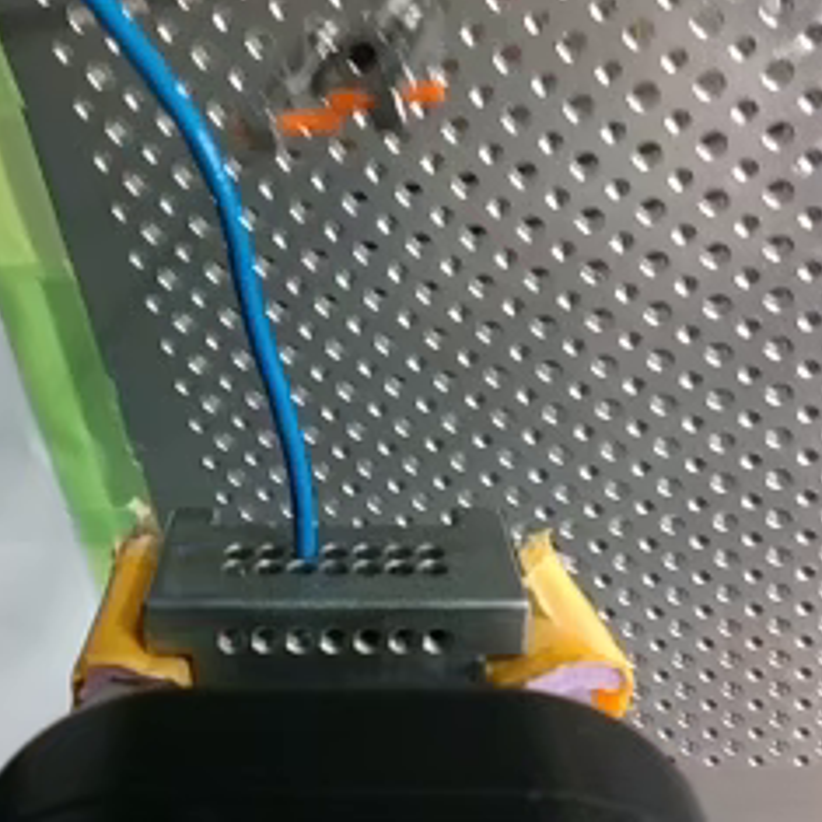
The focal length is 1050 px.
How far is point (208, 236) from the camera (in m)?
0.400
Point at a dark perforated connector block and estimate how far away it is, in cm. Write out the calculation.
Location: (390, 613)
Endpoints: (148, 598), (522, 598)
Span in pixels = 522 − 148 = 374 px
Physical span ≈ 4.0 cm
Depth = focal length × physical span / span in pixels = 1050 × 4.0 / 374 = 11.2 cm
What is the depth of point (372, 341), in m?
0.412
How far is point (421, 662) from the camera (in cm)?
11.3
